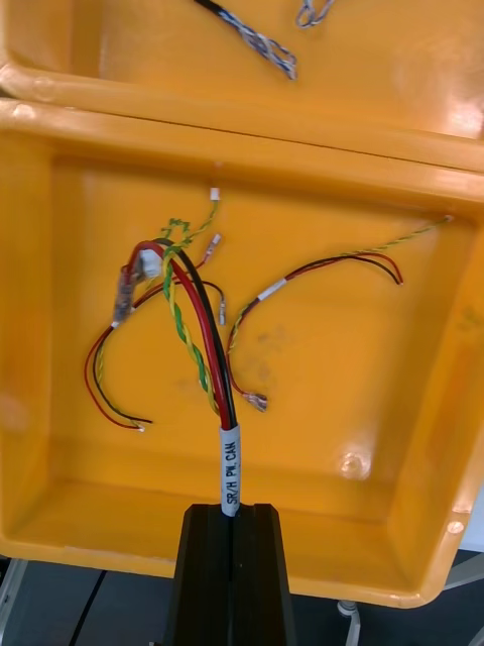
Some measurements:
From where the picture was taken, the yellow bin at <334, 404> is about 32.3 cm away.
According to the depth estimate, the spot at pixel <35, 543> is 28.8 cm from the camera.
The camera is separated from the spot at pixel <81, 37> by 24.9 cm.
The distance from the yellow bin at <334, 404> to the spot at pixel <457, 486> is 10.0 cm.
